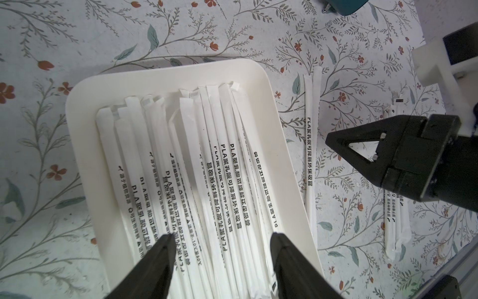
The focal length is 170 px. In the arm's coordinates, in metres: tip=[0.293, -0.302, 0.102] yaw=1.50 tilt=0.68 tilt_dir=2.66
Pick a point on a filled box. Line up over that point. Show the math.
Filled box: at (165, 79)
Going straight down, the gripper lands at: (205, 211)
Gap right in the image ≈ -0.044 m
Gap up in the image ≈ 0.121 m
Image right, in the arm's axes = (cos(yaw), sin(yaw)) = (cos(1.50), sin(1.50)) = (0.071, 0.997)
Image up, in the arm's axes = (-sin(yaw), cos(yaw)) = (-0.997, 0.071)
Move = gap right × image right + gap up × image up = -0.044 × (0.071, 0.997) + 0.121 × (-0.997, 0.071) = (-0.124, -0.035) m
Target = tip + move = (0.293, -0.302) + (-0.124, -0.035) = (0.169, -0.337) m
Distance to move = √((-0.124)² + (-0.035)²) = 0.129 m
Lined up to begin with (within 0.02 m)? 0.129 ≥ 0.02, so no
